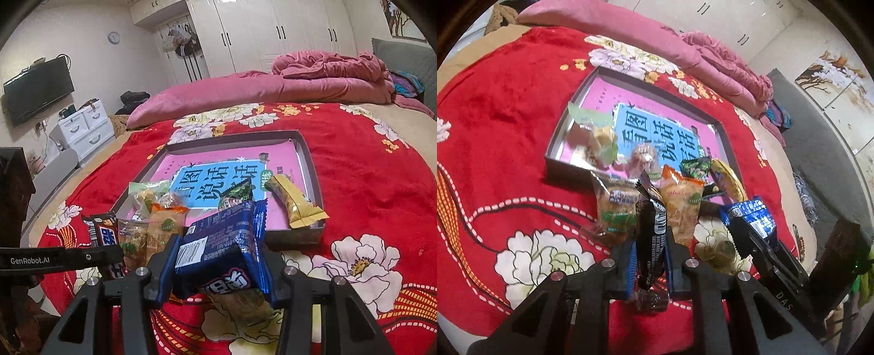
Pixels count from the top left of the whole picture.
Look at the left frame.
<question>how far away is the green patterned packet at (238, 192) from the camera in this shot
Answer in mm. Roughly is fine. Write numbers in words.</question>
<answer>Two hundred six millimetres.</answer>
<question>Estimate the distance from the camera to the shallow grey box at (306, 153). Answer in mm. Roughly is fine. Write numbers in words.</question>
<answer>Two hundred forty-five millimetres.</answer>
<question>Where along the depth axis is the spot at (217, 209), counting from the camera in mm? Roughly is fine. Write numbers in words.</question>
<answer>Two hundred thirty-one millimetres.</answer>
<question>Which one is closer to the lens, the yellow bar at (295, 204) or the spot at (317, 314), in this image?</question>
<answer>The spot at (317, 314).</answer>
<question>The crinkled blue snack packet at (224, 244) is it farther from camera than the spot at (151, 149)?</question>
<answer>No.</answer>
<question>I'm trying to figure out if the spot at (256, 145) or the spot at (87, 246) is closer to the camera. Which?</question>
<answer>The spot at (87, 246).</answer>
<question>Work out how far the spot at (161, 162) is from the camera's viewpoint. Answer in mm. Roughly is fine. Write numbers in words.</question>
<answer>Three hundred eighty millimetres.</answer>
